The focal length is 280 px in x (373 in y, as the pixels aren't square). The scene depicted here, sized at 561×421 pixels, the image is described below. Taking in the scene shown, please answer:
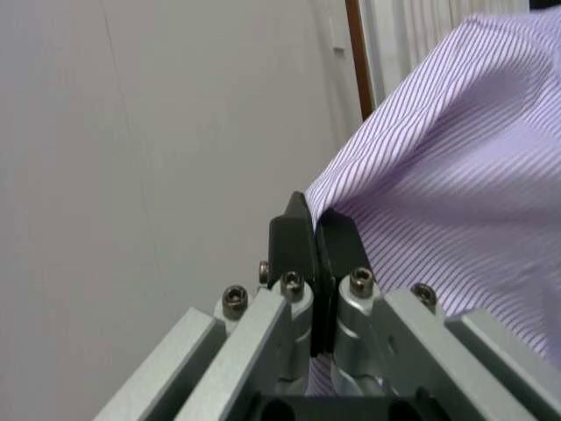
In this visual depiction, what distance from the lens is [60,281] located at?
0.43 m

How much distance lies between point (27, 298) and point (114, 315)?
0.12 metres

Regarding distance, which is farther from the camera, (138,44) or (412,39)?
(412,39)

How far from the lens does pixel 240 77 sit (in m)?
0.71

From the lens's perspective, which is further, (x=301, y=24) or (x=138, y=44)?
(x=301, y=24)

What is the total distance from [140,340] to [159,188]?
213 millimetres

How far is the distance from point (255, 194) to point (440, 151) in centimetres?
59.7

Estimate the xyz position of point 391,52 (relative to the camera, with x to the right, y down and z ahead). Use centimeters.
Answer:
(49.9, -52.6, 125.3)

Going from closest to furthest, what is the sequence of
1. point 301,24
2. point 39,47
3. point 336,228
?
point 336,228 → point 39,47 → point 301,24

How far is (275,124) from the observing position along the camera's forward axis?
0.79 m

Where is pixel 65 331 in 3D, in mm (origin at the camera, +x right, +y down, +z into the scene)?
(-321, 135, 426)

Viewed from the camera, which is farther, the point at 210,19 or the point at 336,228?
the point at 210,19

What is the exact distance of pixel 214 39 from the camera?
25.86 inches

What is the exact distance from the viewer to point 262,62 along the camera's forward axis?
0.77 m

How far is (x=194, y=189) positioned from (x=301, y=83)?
0.46 m

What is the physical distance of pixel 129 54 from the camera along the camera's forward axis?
517mm

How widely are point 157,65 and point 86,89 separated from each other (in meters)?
0.14

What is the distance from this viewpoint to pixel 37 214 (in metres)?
0.41

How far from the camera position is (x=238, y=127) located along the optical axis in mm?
697

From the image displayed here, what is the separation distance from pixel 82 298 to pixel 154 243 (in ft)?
0.43

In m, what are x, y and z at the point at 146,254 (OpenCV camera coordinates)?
(-0.244, 0.060, 0.528)

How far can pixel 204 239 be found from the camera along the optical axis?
614mm

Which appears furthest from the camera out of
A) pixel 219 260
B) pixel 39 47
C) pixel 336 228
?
pixel 219 260
